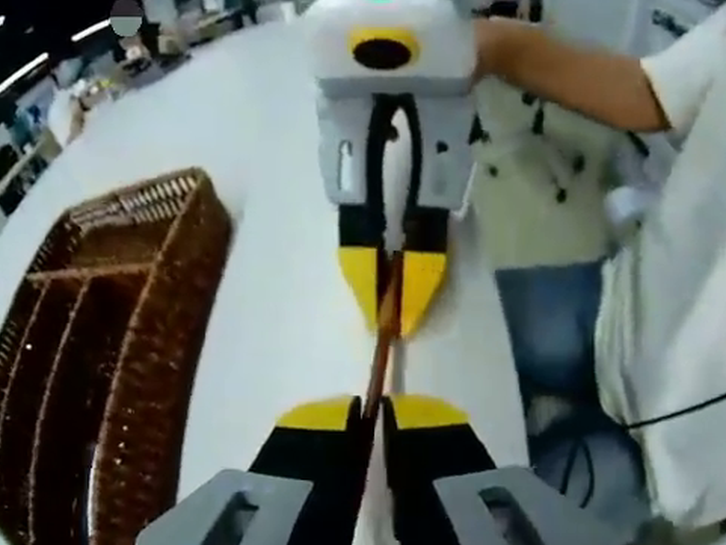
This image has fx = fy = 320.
Operator: Where along the depth axis is the slim brown utensil seen at (382, 326), counting from the camera?
1. 158 millimeters
2. 338 millimeters
3. 73 millimeters
4. 726 millimeters
Robot: 1
Operator: What depth does the camera see the spot at (307, 337) at?
1. 352 millimeters
2. 1284 millimeters
3. 184 millimeters
4. 673 millimeters
Robot: 3
Operator: i need the depth for the wicker tray seen at (100, 387)
1. 249 millimeters
2. 109 millimeters
3. 165 millimeters
4. 376 millimeters
Robot: 3
Operator: What's the 3D distance the slim brown utensil seen at (382, 326) to the white tabletop seen at (273, 251)?
1. 112 millimeters
2. 53 millimeters
3. 507 millimeters
4. 238 millimeters
Robot: 1
Operator: What is the distance between the camera and the white tabletop seen at (273, 251)?
1. 491 millimeters
2. 229 millimeters
3. 1054 millimeters
Robot: 2
Operator: Which of these two is further from the camera: the spot at (104, 344), the spot at (135, 197)?
1. the spot at (135, 197)
2. the spot at (104, 344)
Robot: 1
Operator: What depth does the camera see the spot at (227, 426) at?
1. 84 millimeters
2. 155 millimeters
3. 45 millimeters
Robot: 2
